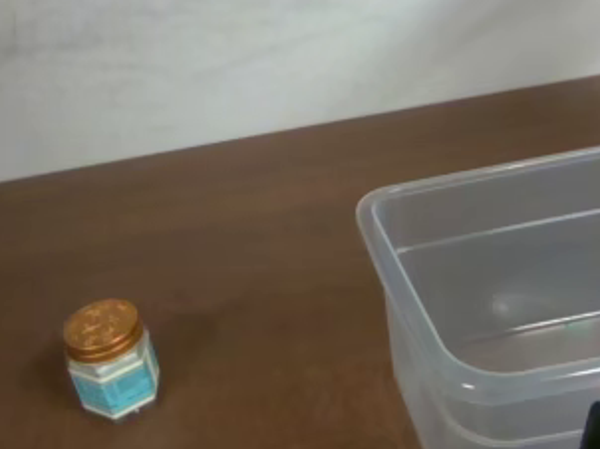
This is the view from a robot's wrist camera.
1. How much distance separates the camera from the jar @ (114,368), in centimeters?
Somewhere near 31.5 centimeters.
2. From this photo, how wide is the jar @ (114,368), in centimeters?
The jar @ (114,368): about 4.1 centimeters.
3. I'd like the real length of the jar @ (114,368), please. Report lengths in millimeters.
I'd say 58 millimeters.
